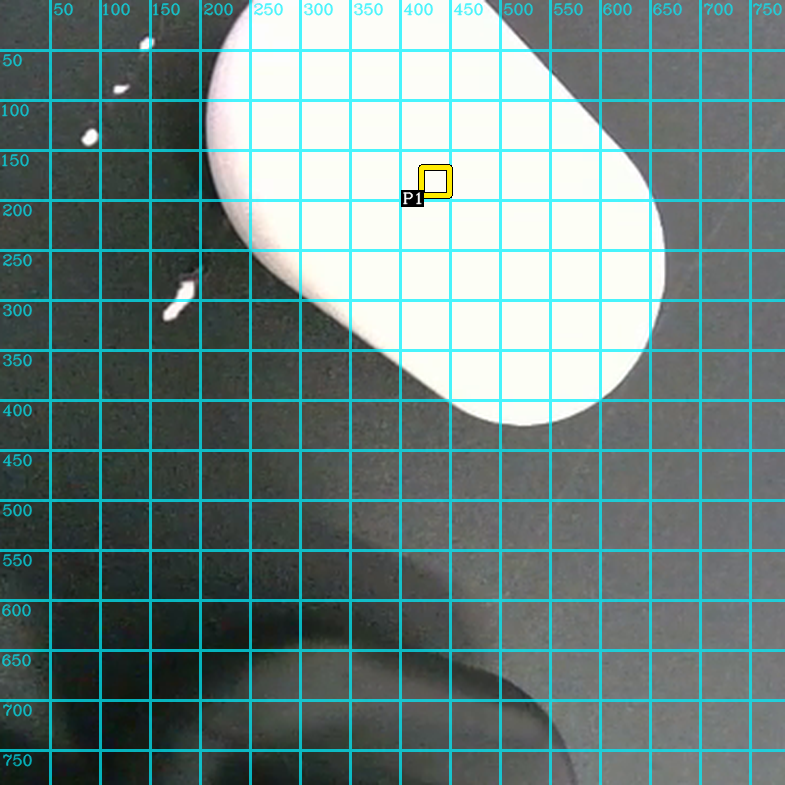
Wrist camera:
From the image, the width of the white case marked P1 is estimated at 4 centimetres.
